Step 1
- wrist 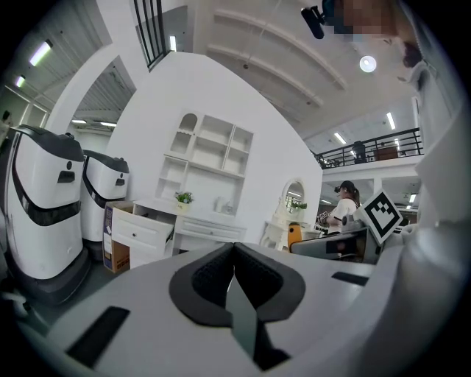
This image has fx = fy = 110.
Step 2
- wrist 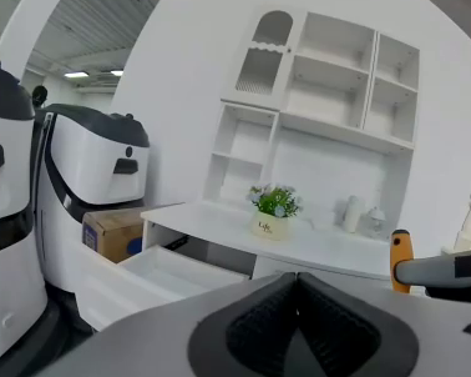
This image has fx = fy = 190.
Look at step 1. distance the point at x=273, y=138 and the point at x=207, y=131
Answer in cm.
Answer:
Approximately 108 centimetres.
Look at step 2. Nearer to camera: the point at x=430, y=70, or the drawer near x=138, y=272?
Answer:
The drawer near x=138, y=272 sits closer.
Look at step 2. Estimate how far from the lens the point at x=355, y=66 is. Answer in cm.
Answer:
87 centimetres from the camera.
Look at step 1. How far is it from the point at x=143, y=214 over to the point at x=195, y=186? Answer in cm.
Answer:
My estimate is 69 centimetres.
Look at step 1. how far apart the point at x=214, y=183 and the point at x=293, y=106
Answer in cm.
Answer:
Close to 540 centimetres.
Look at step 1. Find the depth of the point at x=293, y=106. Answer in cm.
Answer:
Roughly 399 centimetres.
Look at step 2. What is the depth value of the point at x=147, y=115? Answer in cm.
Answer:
Maybe 133 centimetres.
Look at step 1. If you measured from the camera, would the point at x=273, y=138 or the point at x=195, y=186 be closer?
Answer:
The nearer one is the point at x=195, y=186.
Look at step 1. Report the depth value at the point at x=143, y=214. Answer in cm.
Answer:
About 90 centimetres from the camera.
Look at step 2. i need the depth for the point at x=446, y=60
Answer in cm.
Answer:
Looks like 63 centimetres.
